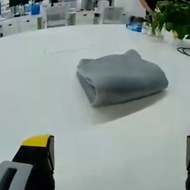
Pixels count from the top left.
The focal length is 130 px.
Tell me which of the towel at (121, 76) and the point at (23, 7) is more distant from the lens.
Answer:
The point at (23, 7)
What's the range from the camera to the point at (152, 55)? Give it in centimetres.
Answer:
49.4cm
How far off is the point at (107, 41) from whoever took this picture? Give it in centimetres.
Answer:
62.4cm
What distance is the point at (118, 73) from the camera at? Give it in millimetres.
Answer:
258mm
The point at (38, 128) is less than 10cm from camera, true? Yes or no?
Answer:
No
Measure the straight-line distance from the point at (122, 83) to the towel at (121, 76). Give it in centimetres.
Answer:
1.5cm
